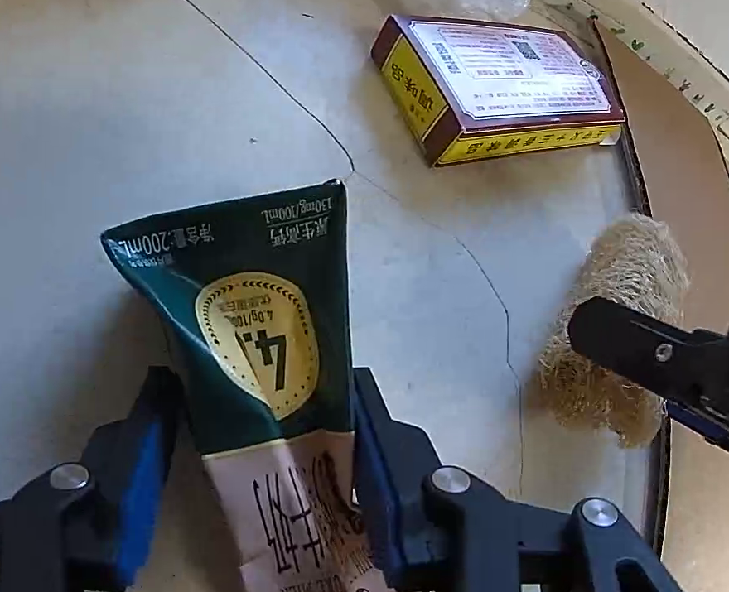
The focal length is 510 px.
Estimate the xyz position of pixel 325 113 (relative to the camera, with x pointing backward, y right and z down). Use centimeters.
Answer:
(-17.6, -1.3, -6.5)

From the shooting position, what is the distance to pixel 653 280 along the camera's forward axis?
6.44 inches

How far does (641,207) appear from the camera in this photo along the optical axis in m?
0.238

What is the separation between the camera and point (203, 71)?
0.161 metres

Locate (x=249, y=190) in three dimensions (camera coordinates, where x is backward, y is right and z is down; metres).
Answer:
(-0.154, -0.035, -0.033)

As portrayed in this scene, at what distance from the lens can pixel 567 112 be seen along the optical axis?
19.8cm

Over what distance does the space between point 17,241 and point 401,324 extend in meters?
0.118

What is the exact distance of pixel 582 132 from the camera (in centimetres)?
21.5

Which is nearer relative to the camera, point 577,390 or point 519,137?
point 577,390

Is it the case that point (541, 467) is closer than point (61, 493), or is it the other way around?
point (61, 493)

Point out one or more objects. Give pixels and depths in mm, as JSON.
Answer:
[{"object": "box", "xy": [495, 93], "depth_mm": 181}, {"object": "loofah", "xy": [635, 271], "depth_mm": 166}]

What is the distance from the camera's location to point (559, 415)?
0.174 meters

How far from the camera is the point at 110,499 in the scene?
70 millimetres

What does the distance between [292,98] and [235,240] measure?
9.4 cm

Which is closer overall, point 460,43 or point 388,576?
point 388,576

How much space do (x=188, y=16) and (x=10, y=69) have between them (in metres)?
0.072

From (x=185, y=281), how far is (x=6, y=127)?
94 mm

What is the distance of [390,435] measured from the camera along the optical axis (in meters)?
0.098
